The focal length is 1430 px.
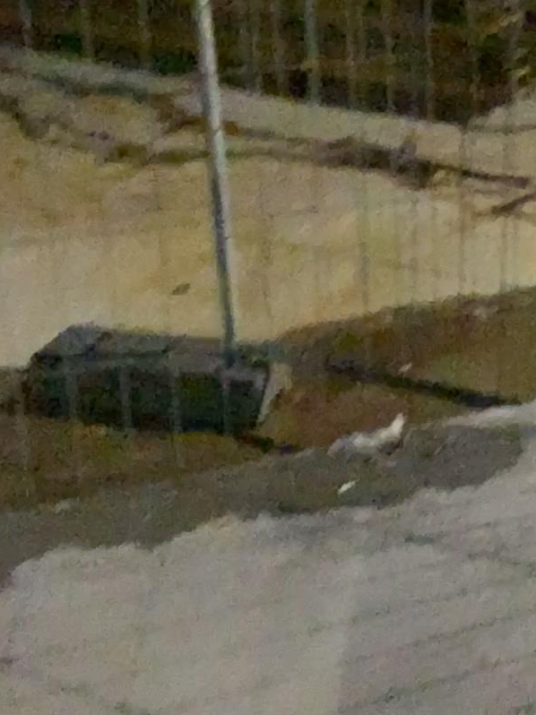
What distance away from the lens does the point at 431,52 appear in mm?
3054

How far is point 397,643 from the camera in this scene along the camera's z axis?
238 centimetres

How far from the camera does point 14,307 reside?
14.4 feet

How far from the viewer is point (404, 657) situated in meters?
2.34

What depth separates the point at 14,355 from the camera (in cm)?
420

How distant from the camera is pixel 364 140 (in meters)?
3.19

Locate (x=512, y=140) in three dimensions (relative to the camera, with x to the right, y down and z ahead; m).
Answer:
(0.53, -0.48, 3.09)

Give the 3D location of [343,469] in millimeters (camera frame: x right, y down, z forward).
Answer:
(158, 232, 2964)

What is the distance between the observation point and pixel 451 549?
263 cm

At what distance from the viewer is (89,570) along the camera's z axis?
107 inches

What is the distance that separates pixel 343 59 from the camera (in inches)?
126
